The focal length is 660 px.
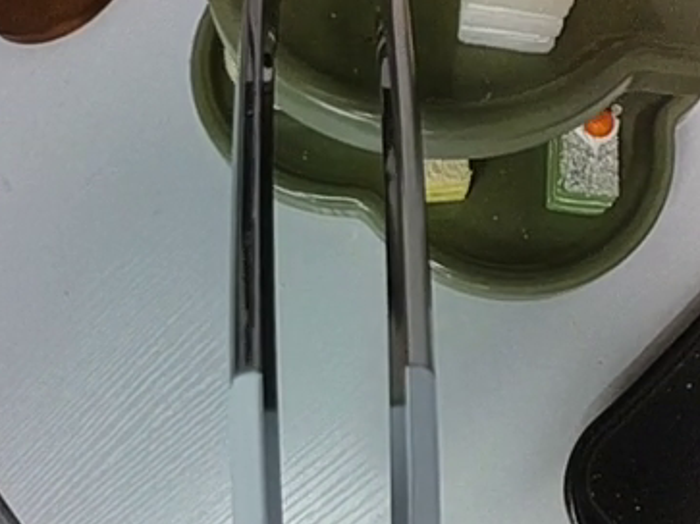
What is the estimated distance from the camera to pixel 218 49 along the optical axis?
327mm

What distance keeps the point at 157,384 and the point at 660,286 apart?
254 millimetres

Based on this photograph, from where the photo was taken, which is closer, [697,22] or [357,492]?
[697,22]

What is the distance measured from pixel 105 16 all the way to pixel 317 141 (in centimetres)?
15.4

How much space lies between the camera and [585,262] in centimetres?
29.5

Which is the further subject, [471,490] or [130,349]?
[130,349]

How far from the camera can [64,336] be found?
0.32 meters

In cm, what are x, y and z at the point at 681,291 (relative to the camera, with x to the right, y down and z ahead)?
(16.5, 1.2, 30.2)

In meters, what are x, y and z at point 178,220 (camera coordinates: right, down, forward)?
(-0.086, -0.022, 0.327)

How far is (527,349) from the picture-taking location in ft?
0.99

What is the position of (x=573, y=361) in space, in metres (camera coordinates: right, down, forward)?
(0.107, 0.046, 0.301)

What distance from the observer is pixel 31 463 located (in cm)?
31.4

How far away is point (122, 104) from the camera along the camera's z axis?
340 mm

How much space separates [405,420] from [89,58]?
0.34 meters

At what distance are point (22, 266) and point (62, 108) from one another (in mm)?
91

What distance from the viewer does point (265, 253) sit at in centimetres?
8.6

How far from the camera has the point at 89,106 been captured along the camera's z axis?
342 mm

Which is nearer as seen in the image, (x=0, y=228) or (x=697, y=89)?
(x=697, y=89)

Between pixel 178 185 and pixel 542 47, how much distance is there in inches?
8.23

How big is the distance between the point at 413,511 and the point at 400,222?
0.127ft

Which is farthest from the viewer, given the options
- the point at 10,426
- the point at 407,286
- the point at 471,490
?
the point at 10,426

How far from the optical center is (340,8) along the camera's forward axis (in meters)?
0.19

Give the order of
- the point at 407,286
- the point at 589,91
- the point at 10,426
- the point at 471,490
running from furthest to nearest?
the point at 10,426 → the point at 471,490 → the point at 589,91 → the point at 407,286
